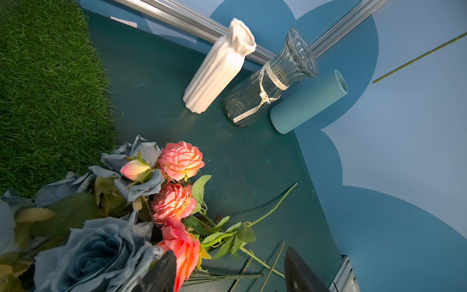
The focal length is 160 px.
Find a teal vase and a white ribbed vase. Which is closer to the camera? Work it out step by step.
Teal vase: pixel (308, 101), depth ≈ 46.8 cm
White ribbed vase: pixel (220, 68), depth ≈ 27.1 cm
Depths: 27.1 < 46.8
Answer: white ribbed vase
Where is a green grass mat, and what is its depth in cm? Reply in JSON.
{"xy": [46, 88], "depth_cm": 21.7}
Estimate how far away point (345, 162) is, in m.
0.59
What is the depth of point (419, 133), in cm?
46.0
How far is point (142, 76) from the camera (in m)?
0.32
